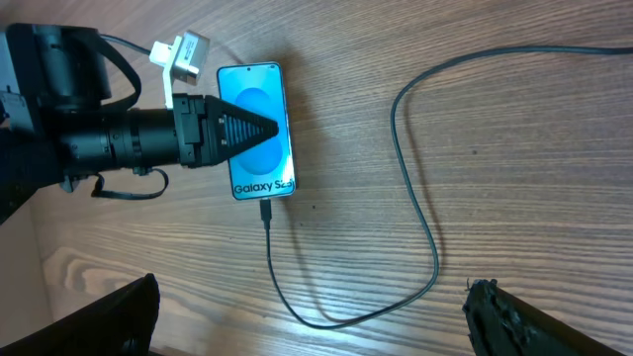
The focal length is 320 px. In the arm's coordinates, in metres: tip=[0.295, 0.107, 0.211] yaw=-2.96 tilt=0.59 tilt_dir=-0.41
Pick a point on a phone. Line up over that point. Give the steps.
Phone: at (249, 82)
Spot straight below the gripper: (435, 191)
Error right in the image ≈ -0.186 m
Error up in the image ≈ 0.106 m
Image right, in the arm's axes = (cos(yaw), sin(yaw)) = (cos(-2.96), sin(-2.96)) = (-0.984, -0.181)
Image up, in the arm's axes = (-sin(yaw), cos(yaw)) = (0.181, -0.984)
Move = error right × image right + error up × image up = -0.186 × (-0.984, -0.181) + 0.106 × (0.181, -0.984) = (0.202, -0.071) m
New position = tip + move = (0.295, 0.107) + (0.202, -0.071) = (0.497, 0.036) m
Distance to move = √(0.202² + (-0.071)²) = 0.214 m
Already lined up (within 0.02 m)? 0.214 ≥ 0.02, so no
